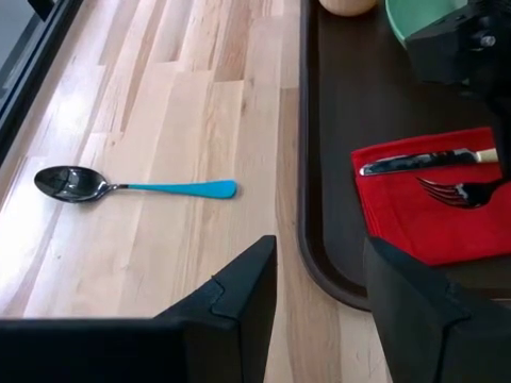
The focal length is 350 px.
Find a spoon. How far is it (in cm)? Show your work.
Location: (72, 184)
Edge pixels: (35, 184), (235, 184)
Span in pixels = 235 - 35 = 200 px
Real span: about 19.5 cm
Distance from the camera = focal length * real span / span in pixels = 350 * 19.5 / 200 = 34.1 cm
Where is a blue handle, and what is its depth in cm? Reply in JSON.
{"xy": [217, 189], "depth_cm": 33.5}
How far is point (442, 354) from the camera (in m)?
0.061
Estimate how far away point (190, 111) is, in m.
0.393
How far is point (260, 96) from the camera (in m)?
0.392
